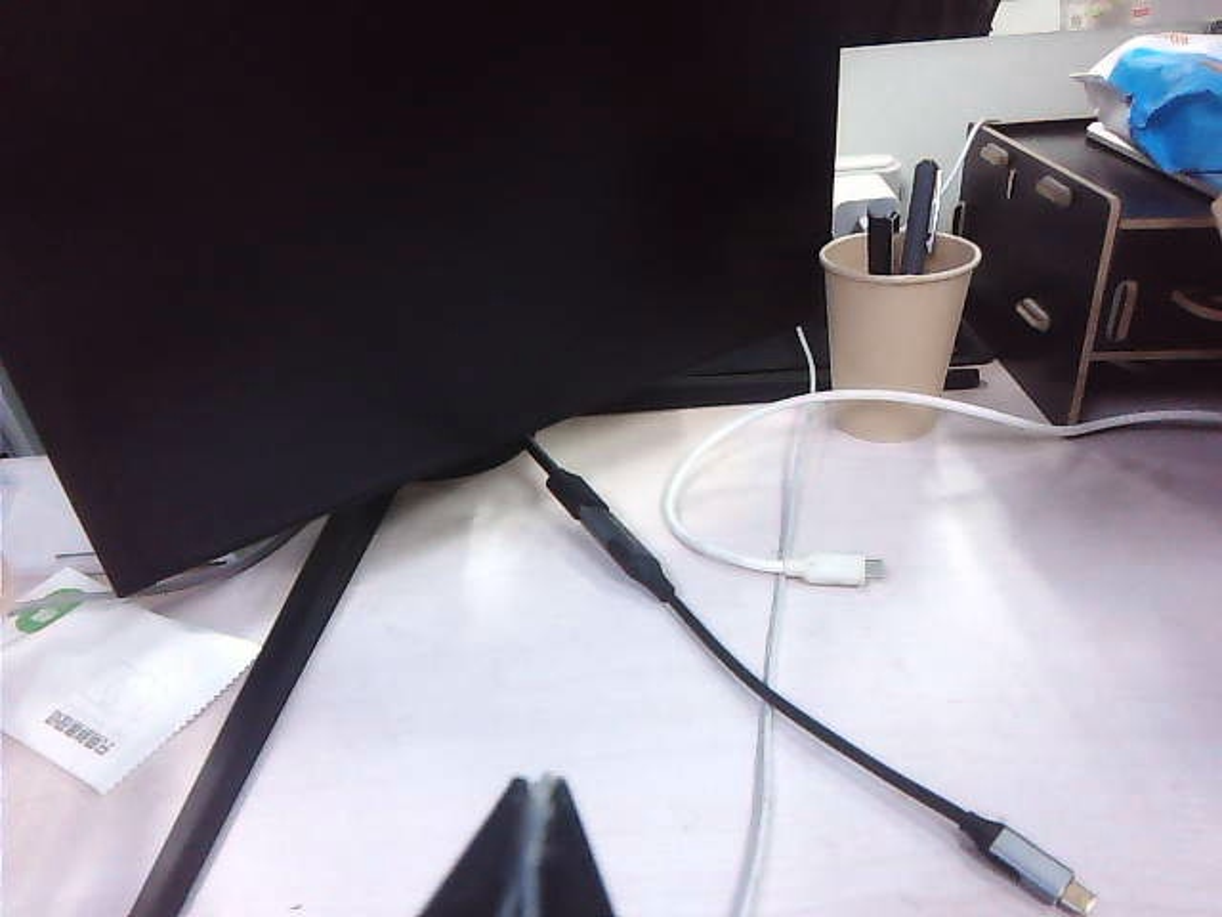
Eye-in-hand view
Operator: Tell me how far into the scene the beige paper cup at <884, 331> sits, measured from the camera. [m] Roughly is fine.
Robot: Approximately 0.42 m
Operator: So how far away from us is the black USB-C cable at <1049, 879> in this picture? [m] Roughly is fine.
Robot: Approximately 0.23 m
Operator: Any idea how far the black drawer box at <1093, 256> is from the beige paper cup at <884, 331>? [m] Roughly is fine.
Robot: Approximately 0.10 m
